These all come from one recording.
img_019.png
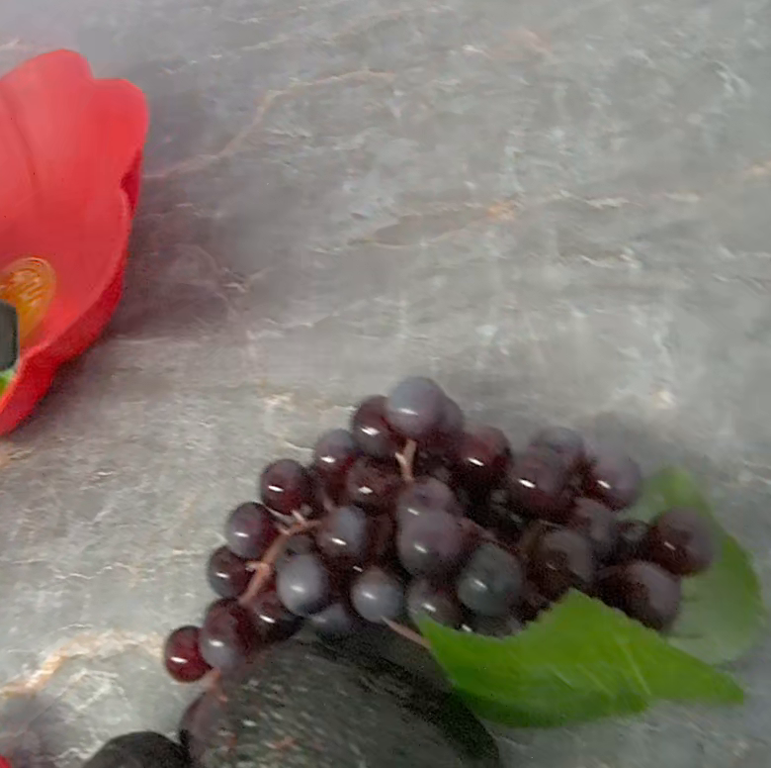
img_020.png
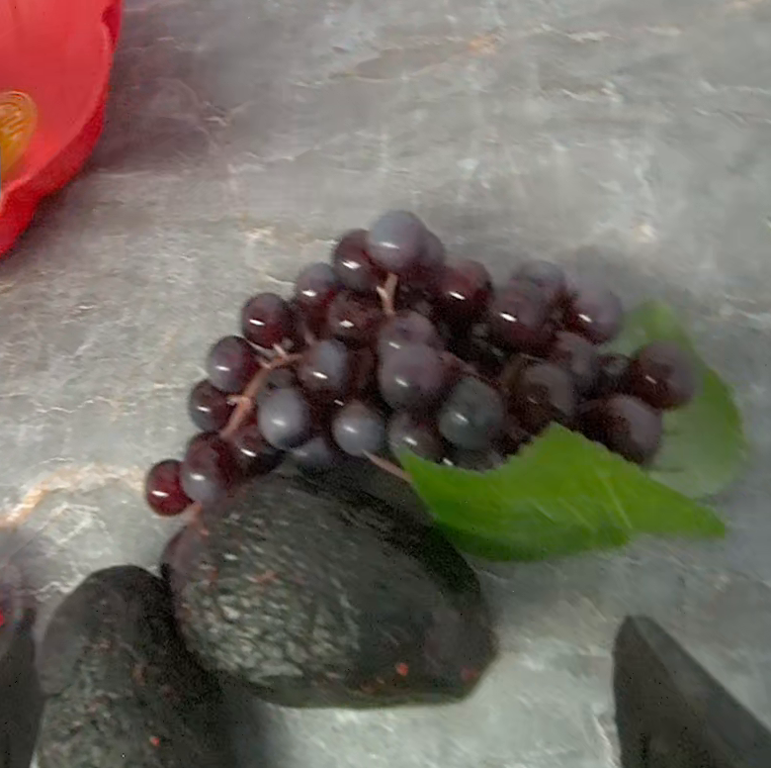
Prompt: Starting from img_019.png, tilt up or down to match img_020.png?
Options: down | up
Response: down

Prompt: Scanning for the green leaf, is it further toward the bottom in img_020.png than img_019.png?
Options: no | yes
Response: no

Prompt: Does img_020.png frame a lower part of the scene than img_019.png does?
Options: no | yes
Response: yes

